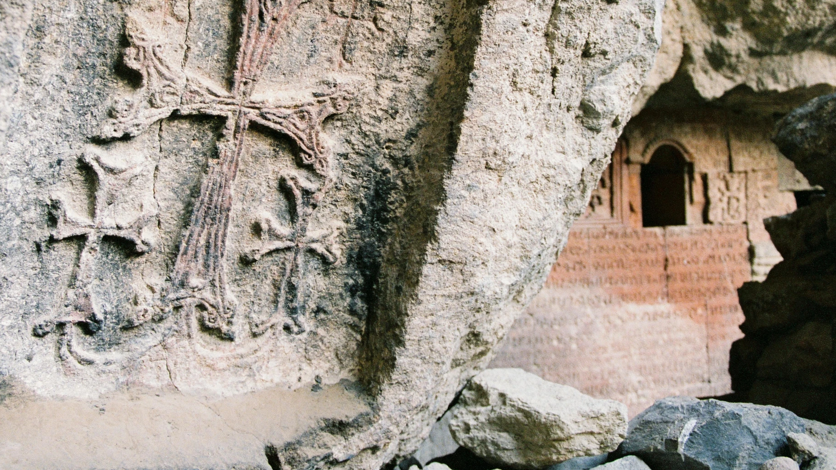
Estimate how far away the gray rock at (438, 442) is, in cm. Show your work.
Endpoints: (412, 455), (448, 422)
Physical size ≈ 21.3 cm
Size in pixels = √((448 − 412)² + (455 − 422)²) = 49 px
Focal length ≈ 770 px
Distance from the camera = focal length × physical size ÷ size in pixels = 770 × 21.3 ÷ 49 = 334.7 cm
